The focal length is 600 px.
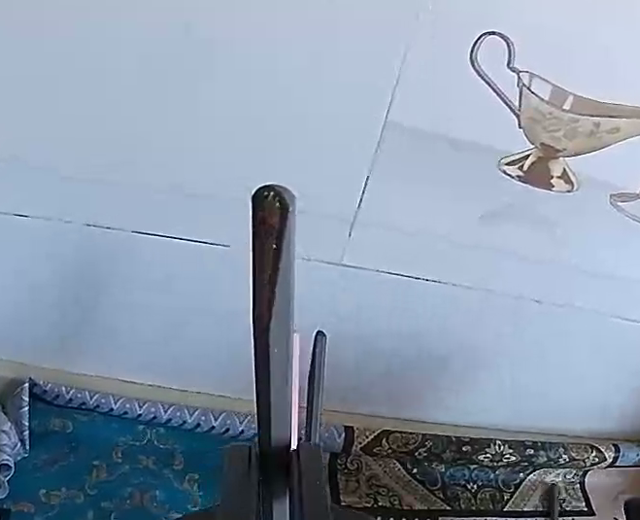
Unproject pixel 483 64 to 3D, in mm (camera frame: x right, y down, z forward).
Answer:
(87, -104, 297)

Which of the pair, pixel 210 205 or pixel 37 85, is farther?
pixel 210 205

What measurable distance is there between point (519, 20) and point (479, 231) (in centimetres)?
13.1

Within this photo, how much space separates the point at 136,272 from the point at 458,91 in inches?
8.63

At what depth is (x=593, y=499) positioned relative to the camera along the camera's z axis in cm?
47.6

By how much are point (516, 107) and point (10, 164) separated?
0.288 metres

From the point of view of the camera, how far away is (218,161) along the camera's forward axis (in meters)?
0.322

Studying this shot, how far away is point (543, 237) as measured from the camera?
36.0cm

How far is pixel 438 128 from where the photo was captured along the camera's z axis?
1.040ft

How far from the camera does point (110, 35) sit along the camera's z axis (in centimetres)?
27.7

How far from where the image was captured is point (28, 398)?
1.245 ft

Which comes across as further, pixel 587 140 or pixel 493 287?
pixel 493 287

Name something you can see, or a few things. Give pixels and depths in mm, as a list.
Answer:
- patterned cloth (104, 494): 374 mm

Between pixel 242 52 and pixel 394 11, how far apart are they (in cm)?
7.9

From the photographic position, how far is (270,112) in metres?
0.308

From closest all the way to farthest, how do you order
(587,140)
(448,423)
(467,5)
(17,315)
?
(467,5)
(587,140)
(17,315)
(448,423)

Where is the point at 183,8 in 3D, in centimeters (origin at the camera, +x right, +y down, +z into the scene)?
(-6.5, -12.6, 27.2)

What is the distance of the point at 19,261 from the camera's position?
35.0 centimetres
